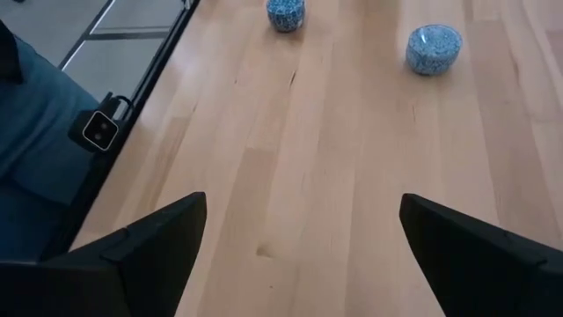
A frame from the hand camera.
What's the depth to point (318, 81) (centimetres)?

40.9 cm

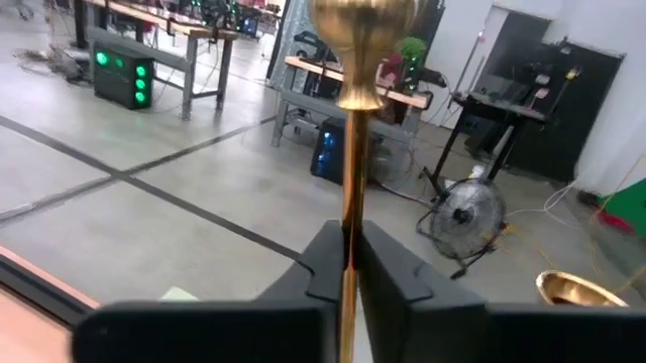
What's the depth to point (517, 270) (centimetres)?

227.6 cm

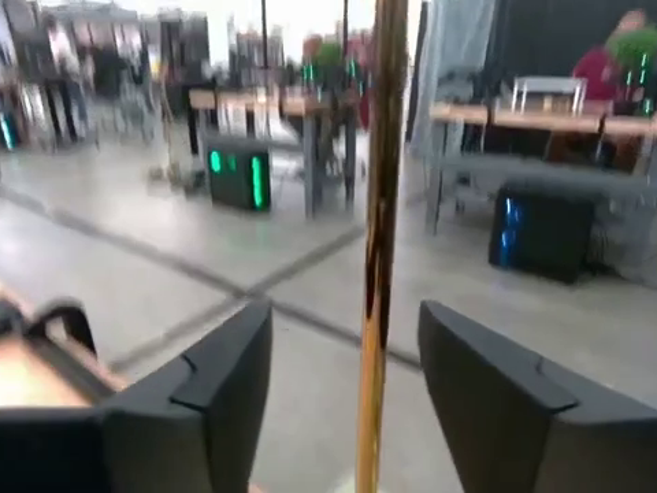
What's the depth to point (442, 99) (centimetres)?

302.9 cm

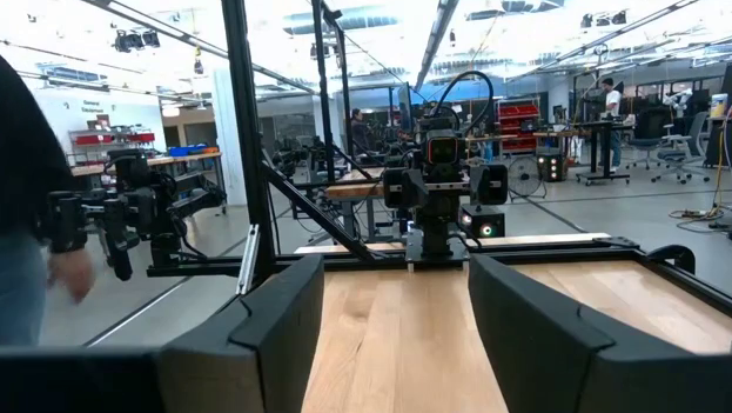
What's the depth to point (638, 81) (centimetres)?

547.8 cm

